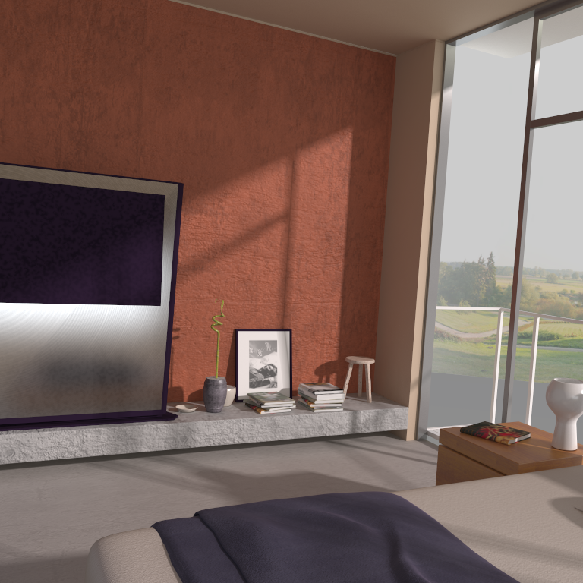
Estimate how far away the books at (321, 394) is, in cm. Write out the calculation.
Edges: (298, 393), (344, 393)
True size ≈ 35.1 cm
Size in pixels = 344 - 298 = 46 px
Focal length ≈ 670 px
Depth = focal length · true size / size in pixels = 670 · 35.1 / 46 = 511.2 cm
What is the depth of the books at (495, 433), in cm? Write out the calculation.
Edges: (460, 429), (530, 435)
True size ≈ 37.2 cm
Size in pixels = √((530 - 460)² + (435 - 429)²) = 70 px
Depth = focal length · true size / size in pixels = 670 · 37.2 / 70 = 356.1 cm
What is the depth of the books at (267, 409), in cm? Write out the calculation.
Edges: (244, 404), (296, 406)
True size ≈ 38.1 cm
Size in pixels = √((296 - 244)² + (406 - 404)²) = 52 px
Depth = focal length · true size / size in pixels = 670 · 38.1 / 52 = 490.9 cm
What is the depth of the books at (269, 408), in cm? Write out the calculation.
Edges: (244, 402), (296, 407)
True size ≈ 38.7 cm
Size in pixels = √((296 - 244)² + (407 - 402)²) = 52 px
Depth = focal length · true size / size in pixels = 670 · 38.7 / 52 = 498.6 cm
